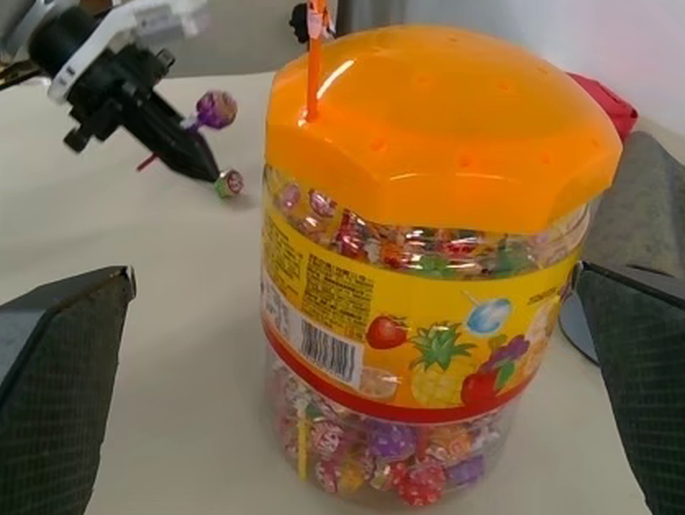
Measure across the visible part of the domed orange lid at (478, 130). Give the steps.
True size ≈ 13.5 cm
Endpoints: (267, 115), (619, 140)
Apparent size = √((619 − 267)² + (140 − 115)²) = 353 px
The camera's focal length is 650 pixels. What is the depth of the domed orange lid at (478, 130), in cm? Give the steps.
Depth = focal length × true size / apparent size = 650 × 13.5 / 353 = 24.9 cm
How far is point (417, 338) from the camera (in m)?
0.254
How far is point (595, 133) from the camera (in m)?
0.235
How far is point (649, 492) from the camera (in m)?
0.080
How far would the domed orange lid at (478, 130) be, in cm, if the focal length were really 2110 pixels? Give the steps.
Depth = focal length × true size / apparent size = 2110 × 13.5 / 353 = 80.7 cm
